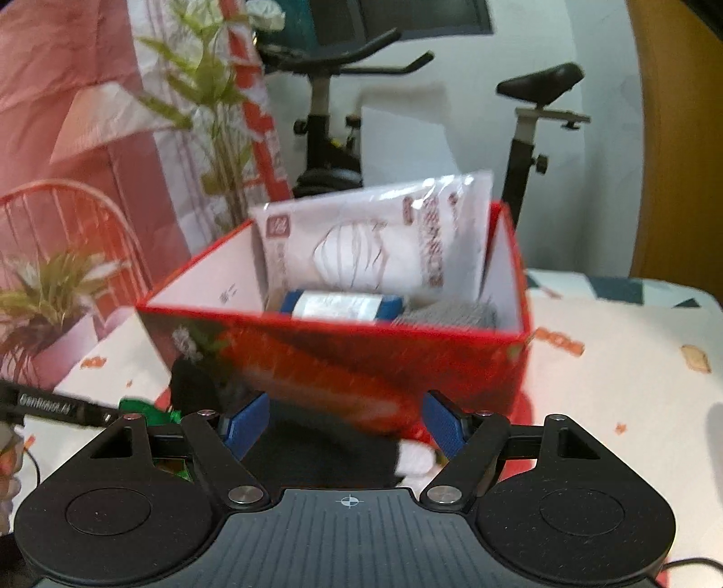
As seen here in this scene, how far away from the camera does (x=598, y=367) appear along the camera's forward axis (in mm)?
258

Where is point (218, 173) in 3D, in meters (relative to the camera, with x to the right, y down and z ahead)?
(-0.289, -0.319, 0.670)

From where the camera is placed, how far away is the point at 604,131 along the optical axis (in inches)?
22.83

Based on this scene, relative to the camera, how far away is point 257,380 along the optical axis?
0.772 ft

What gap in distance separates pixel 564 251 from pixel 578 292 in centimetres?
82.2

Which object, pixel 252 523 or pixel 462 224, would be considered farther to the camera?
pixel 462 224

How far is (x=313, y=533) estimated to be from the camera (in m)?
0.05

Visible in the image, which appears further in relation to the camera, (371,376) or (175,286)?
(175,286)

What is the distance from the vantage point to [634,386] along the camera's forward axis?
0.739ft

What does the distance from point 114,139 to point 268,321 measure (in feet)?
1.74

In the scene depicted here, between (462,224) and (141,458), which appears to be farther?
(462,224)

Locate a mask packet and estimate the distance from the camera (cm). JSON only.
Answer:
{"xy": [380, 244], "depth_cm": 34.3}

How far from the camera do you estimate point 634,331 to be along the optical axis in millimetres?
281

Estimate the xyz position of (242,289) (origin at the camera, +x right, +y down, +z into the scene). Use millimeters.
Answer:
(-123, -31, 382)

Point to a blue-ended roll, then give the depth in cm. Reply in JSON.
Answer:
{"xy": [341, 305], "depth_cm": 32.8}

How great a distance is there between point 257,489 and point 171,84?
0.75 m

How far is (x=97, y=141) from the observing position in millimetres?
396

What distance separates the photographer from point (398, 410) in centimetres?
20.0

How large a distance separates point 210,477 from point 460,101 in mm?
1165
